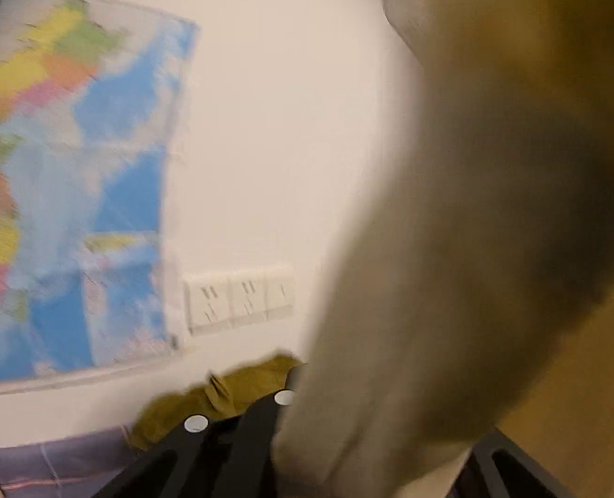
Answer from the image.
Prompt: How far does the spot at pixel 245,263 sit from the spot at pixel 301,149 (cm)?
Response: about 28 centimeters

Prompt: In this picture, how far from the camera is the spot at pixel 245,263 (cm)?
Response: about 53 centimeters

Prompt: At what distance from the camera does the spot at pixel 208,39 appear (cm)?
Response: about 41 centimeters

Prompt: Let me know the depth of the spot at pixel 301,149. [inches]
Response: about 24 inches

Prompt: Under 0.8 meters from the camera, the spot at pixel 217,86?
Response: yes

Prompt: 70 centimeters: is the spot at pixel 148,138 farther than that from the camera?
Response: no

